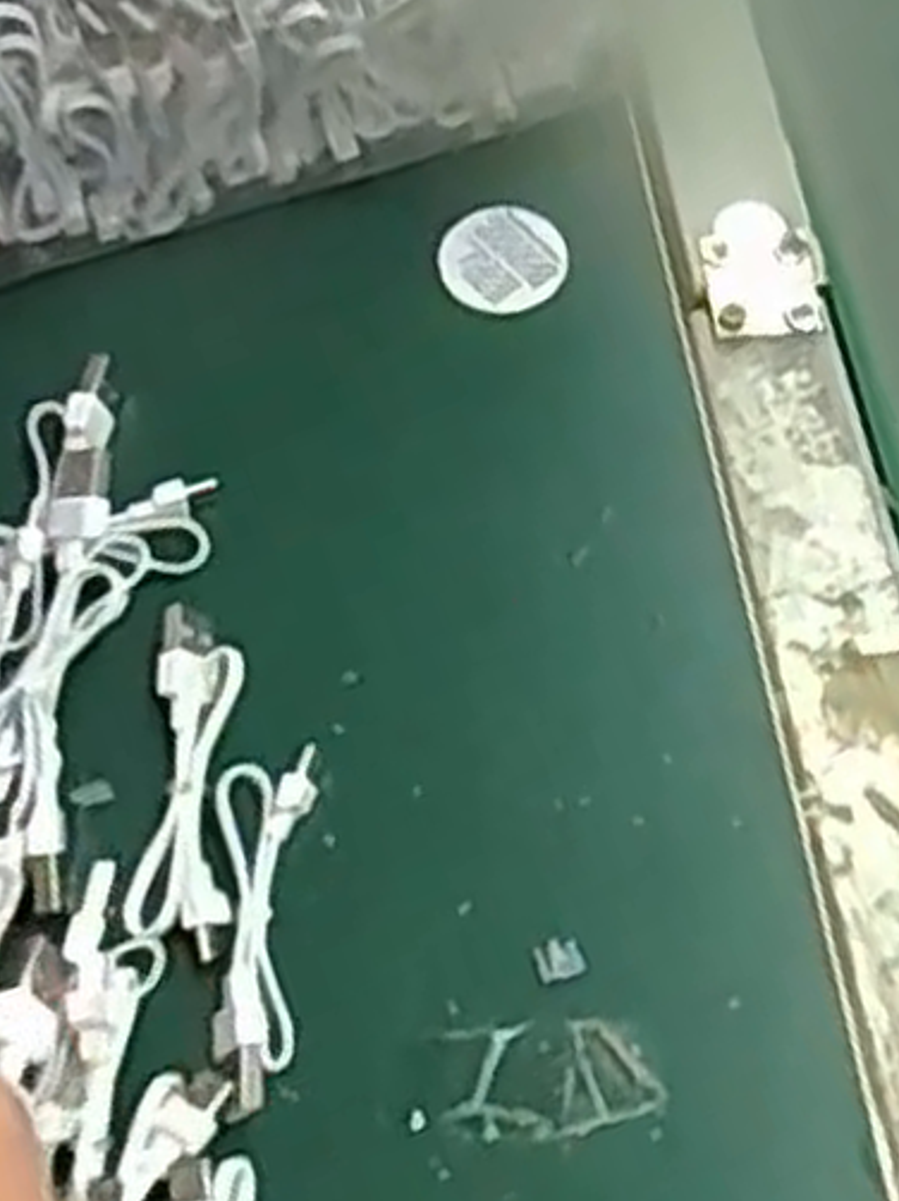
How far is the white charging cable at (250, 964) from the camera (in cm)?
38.2
